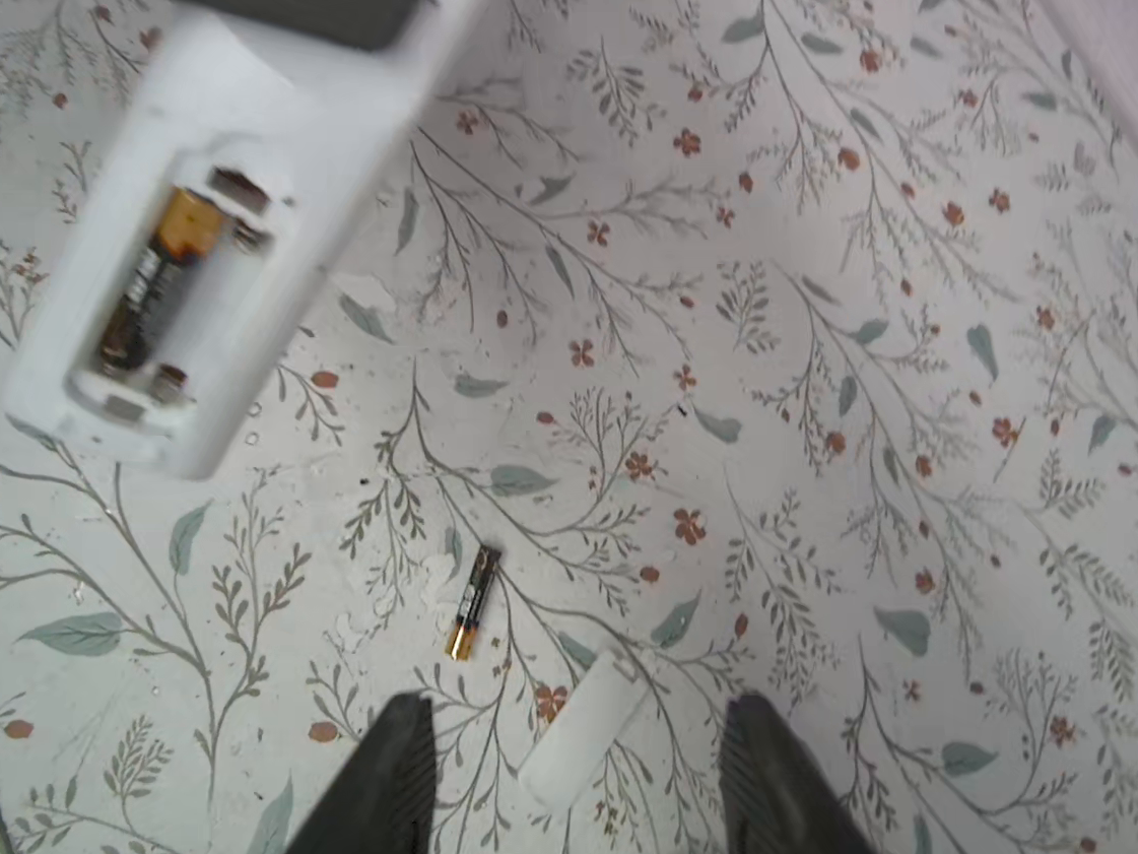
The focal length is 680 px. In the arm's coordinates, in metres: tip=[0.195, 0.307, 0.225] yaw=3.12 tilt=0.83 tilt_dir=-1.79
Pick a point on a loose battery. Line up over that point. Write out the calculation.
Loose battery: at (476, 603)
Going straight down, the gripper lands at: (470, 648)
Error right in the image ≈ 0.003 m
Error up in the image ≈ 0.017 m
Image right, in the arm's axes = (cos(yaw), sin(yaw)) = (cos(3.12), sin(3.12)) = (-1.000, 0.022)
Image up, in the arm's axes = (-sin(yaw), cos(yaw)) = (-0.022, -1.000)
Move = error right · image right + error up · image up = 0.003 · (-1.000, 0.022) + 0.017 · (-0.022, -1.000) = (-0.003, -0.017) m
Goal = tip + move = (0.195, 0.307) + (-0.003, -0.017) = (0.192, 0.290) m
Distance to move = √((-0.003)² + (-0.017)²) = 0.017 m
Lined up to begin with (within 0.02 m)? 0.017 < 0.02, so yes
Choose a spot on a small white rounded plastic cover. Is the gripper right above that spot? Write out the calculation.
Small white rounded plastic cover: at (583, 738)
Going straight down, the gripper lands at: (470, 648)
Error right in the image ≈ 0.050 m
Error up in the image ≈ -0.034 m
Image right, in the arm's axes = (cos(yaw), sin(yaw)) = (cos(3.12), sin(3.12)) = (-1.000, 0.022)
Image up, in the arm's axes = (-sin(yaw), cos(yaw)) = (-0.022, -1.000)
Move = error right · image right + error up · image up = 0.050 · (-1.000, 0.022) + (-0.034) · (-0.022, -1.000) = (-0.049, 0.035) m
Goal = tip + move = (0.195, 0.307) + (-0.049, 0.035) = (0.146, 0.342) m
Distance to move = √((-0.049)² + 0.035²) = 0.060 m
Lined up (within 0.02 m)? 0.060 ≥ 0.02, so no
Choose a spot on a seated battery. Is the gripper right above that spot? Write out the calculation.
Seated battery: at (156, 281)
Going straight down, the gripper lands at: (470, 648)
Error right in the image ≈ -0.081 m
Error up in the image ≈ 0.077 m
Image right, in the arm's axes = (cos(yaw), sin(yaw)) = (cos(3.12), sin(3.12)) = (-1.000, 0.022)
Image up, in the arm's axes = (-sin(yaw), cos(yaw)) = (-0.022, -1.000)
Move = error right · image right + error up · image up = -0.081 · (-1.000, 0.022) + 0.077 · (-0.022, -1.000) = (0.079, -0.079) m
Goal = tip + move = (0.195, 0.307) + (0.079, -0.079) = (0.274, 0.228) m
Distance to move = √(0.079² + (-0.079)²) = 0.112 m
Lined up (within 0.02 m)? 0.112 ≥ 0.02, so no
